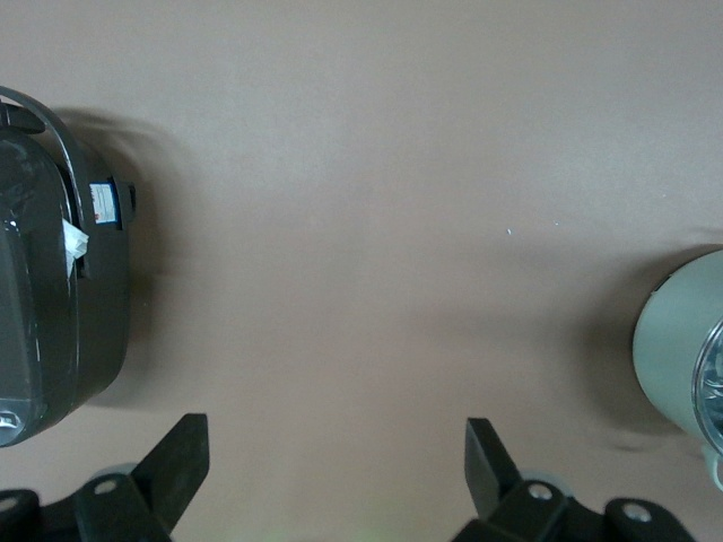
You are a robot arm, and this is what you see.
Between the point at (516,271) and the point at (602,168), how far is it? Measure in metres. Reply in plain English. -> I'd say 0.165 meters.
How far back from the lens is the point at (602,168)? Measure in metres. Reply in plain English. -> Depth: 0.545 meters.
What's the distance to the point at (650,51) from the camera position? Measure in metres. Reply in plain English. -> The depth is 0.517 meters.
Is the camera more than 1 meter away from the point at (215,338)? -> Nope.
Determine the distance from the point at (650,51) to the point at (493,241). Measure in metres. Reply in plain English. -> Straight line: 0.287 meters.
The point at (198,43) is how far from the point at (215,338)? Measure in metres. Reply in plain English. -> Roughly 0.385 meters in a straight line.
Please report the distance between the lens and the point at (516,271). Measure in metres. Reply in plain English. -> About 0.574 meters from the camera.
